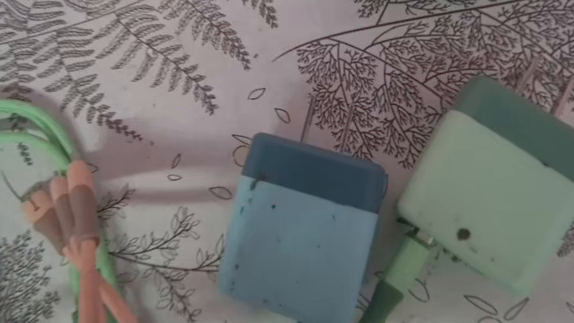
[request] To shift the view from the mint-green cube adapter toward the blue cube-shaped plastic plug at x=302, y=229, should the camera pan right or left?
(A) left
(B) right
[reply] A
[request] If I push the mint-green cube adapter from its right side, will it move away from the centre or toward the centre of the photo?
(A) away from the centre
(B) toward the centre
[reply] B
